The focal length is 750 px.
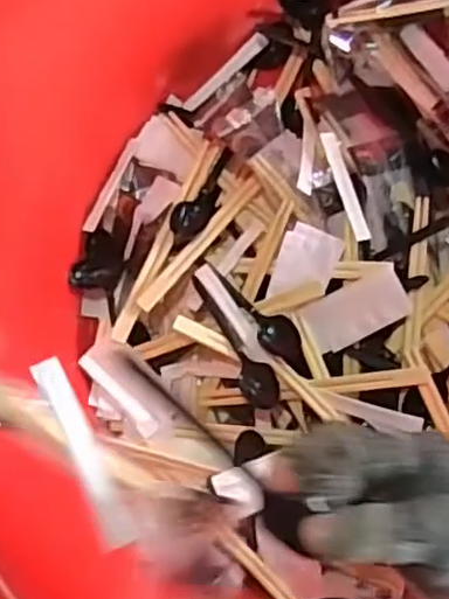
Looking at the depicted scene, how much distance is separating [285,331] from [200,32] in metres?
0.265

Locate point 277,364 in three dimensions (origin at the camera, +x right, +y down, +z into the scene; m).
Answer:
(0.042, 0.052, 0.583)

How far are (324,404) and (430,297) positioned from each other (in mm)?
119

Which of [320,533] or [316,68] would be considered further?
[316,68]

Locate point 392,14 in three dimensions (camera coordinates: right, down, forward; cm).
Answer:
(13.4, -22.3, 62.1)

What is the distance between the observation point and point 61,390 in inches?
13.31

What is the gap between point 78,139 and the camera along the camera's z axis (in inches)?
23.98

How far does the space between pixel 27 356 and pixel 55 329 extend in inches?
1.42

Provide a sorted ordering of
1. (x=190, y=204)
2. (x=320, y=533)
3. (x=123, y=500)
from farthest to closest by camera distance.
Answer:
(x=190, y=204), (x=123, y=500), (x=320, y=533)

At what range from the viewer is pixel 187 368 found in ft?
2.021

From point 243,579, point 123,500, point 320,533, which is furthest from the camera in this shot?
point 243,579

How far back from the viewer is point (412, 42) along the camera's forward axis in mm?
622

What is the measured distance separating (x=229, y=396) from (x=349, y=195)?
18.8 cm

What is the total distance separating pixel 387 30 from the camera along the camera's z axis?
622 millimetres

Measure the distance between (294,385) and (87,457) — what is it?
271 millimetres

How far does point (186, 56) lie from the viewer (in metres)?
0.670

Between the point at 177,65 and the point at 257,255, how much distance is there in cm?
18.7

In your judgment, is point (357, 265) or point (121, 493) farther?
point (357, 265)

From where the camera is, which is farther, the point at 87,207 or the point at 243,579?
the point at 87,207

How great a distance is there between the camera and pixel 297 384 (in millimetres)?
580

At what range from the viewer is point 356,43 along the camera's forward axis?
638 mm

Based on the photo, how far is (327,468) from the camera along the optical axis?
311 mm

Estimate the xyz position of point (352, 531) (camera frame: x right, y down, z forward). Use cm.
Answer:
(5.1, 9.2, 28.4)
